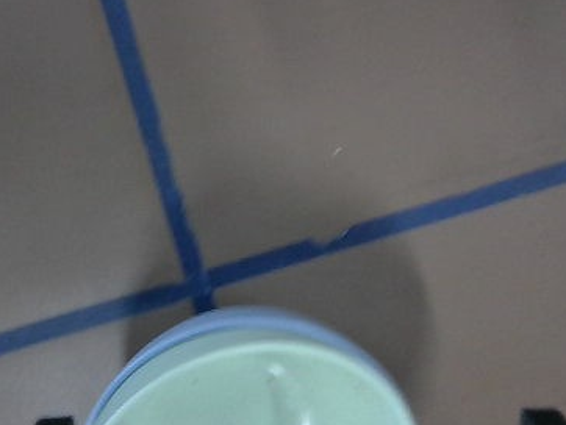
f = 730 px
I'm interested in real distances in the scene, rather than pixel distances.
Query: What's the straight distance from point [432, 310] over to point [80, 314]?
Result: 0.16m.
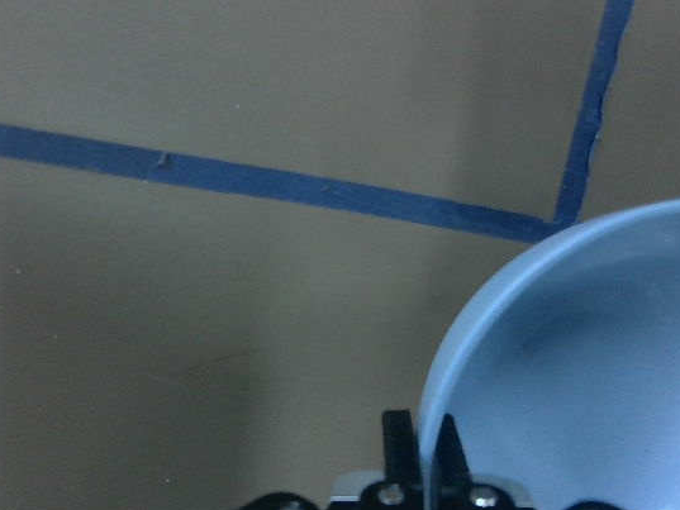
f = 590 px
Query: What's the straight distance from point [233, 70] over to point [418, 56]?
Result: 0.06m.
